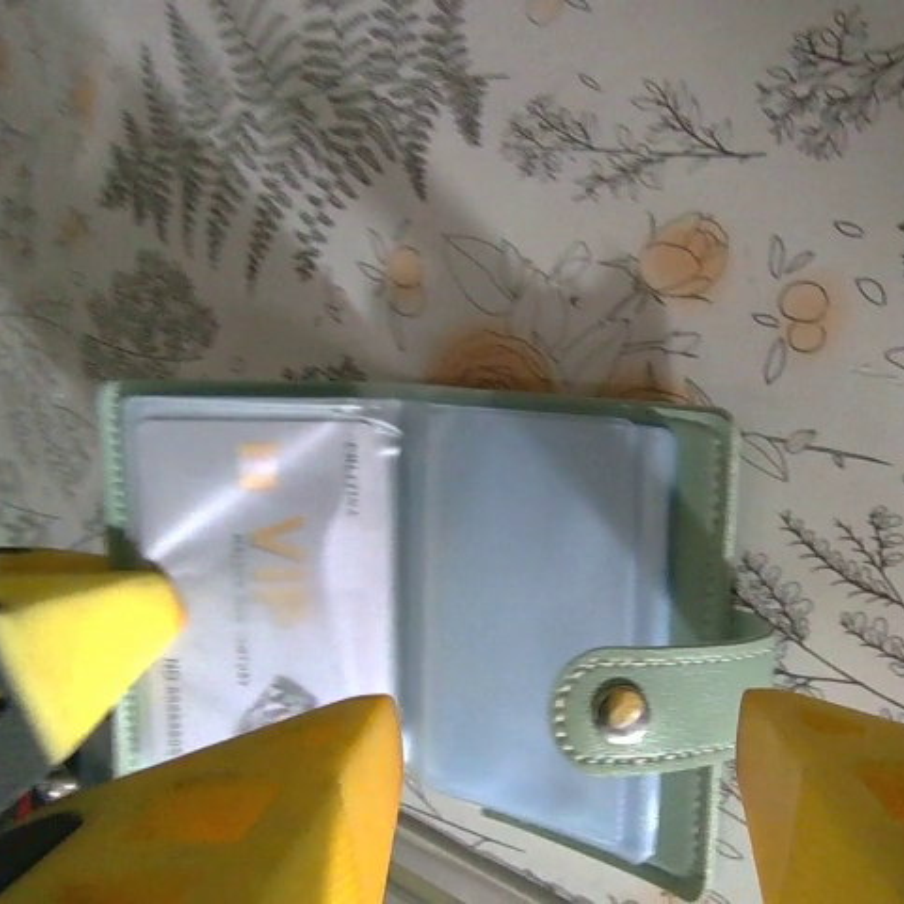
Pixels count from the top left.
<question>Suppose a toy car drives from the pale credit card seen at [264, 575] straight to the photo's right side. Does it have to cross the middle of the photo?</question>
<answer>Yes.</answer>
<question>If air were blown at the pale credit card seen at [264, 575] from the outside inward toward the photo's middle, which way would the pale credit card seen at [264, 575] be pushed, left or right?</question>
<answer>Right.</answer>
